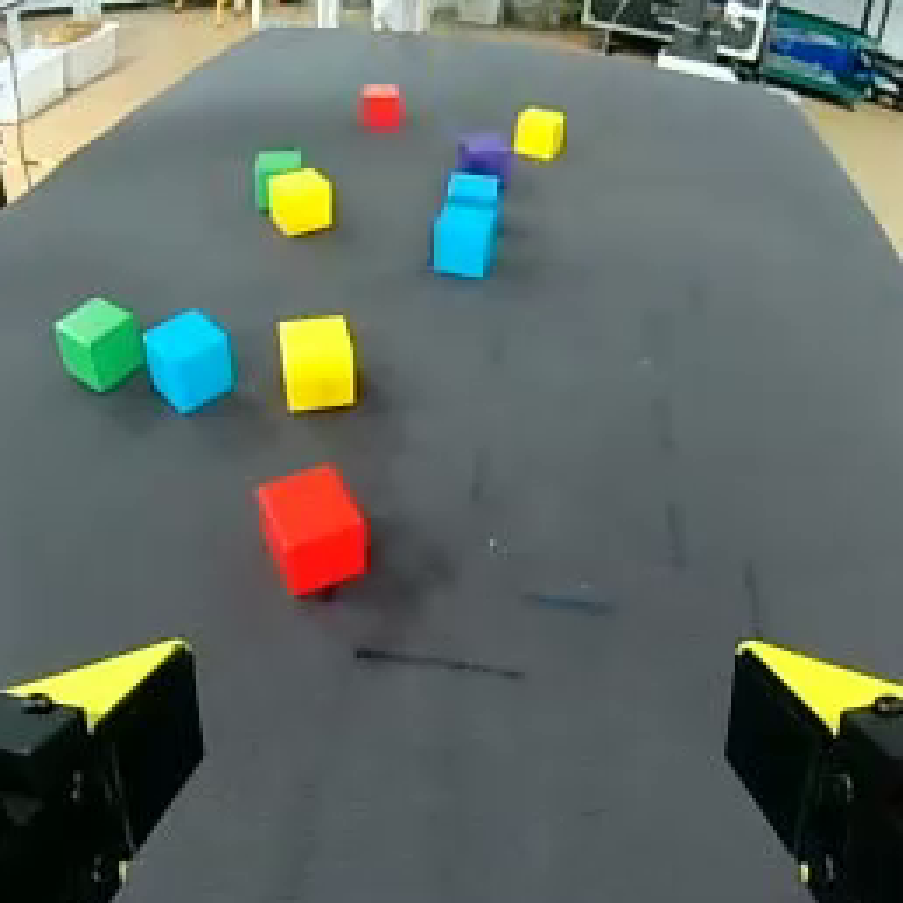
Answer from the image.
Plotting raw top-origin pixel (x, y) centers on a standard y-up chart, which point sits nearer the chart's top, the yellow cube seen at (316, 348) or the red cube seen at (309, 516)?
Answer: the red cube
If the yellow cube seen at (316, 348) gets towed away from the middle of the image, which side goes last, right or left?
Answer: right
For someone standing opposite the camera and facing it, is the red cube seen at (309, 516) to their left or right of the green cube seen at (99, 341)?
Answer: left
